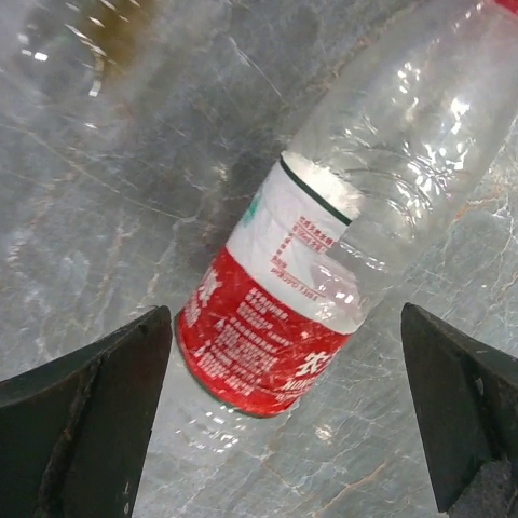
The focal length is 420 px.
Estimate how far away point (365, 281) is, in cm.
14.4
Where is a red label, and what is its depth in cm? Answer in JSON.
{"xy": [257, 353], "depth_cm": 14.9}
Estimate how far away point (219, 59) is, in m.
0.164
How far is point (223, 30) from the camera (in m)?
0.159
